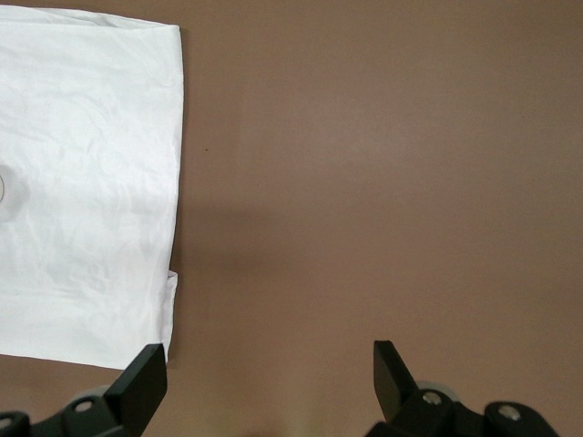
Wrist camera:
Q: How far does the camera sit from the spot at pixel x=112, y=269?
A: 0.622 m
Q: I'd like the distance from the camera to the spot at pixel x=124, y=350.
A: 0.633 m
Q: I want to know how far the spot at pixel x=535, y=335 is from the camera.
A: 0.642 m
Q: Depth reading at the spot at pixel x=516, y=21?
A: 0.566 m
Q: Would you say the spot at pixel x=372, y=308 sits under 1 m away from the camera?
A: yes
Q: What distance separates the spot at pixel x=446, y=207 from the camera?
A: 0.612 m
